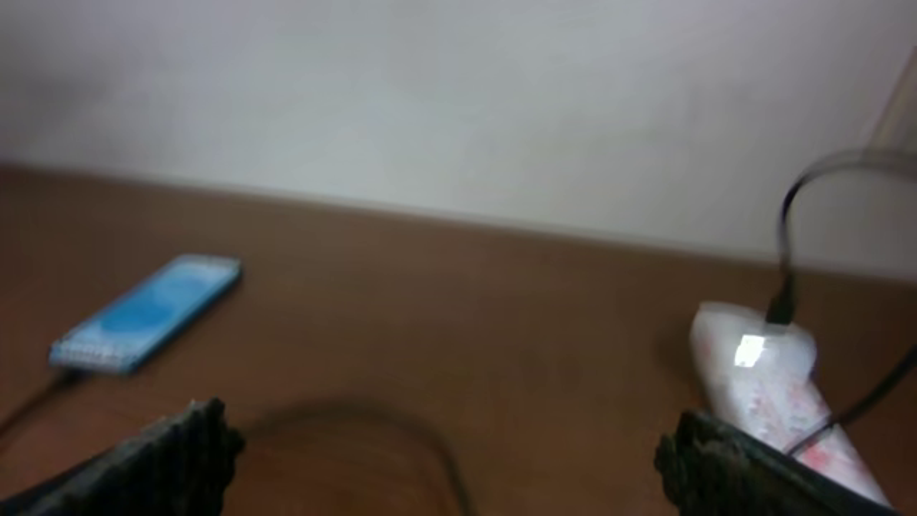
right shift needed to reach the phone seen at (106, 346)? No
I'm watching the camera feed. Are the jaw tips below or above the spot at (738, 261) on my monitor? Below
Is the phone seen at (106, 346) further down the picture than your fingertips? No
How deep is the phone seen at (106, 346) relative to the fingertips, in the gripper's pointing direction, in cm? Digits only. 22.7
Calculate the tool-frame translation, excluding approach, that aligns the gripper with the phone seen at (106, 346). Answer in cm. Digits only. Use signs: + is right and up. (-27.5, -14.4)
